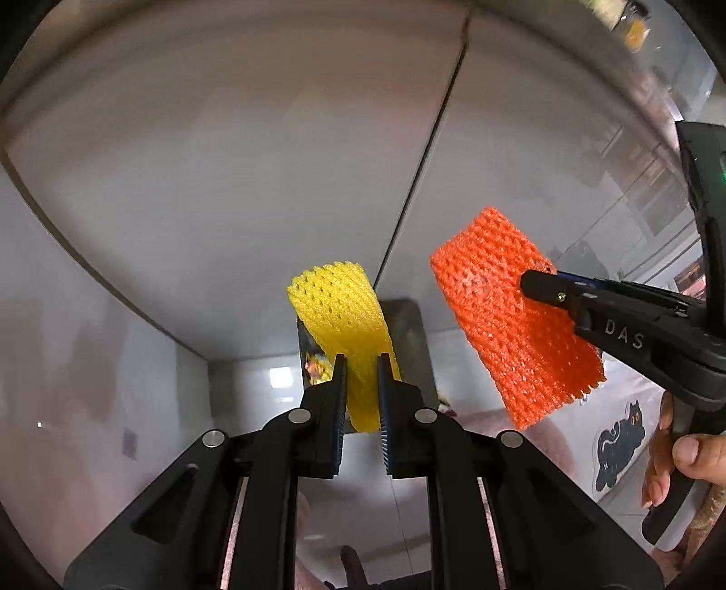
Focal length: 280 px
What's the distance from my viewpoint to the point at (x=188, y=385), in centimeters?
It's about 46.8 centimeters away.
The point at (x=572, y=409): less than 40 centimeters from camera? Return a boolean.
false
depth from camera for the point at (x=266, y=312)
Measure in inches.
Looks like 16.8 inches.
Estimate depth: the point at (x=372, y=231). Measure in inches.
Estimated at 11.5 inches.
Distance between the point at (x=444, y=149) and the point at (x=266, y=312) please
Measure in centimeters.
Somewhere around 34.8 centimeters.
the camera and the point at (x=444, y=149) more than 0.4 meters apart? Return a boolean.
false
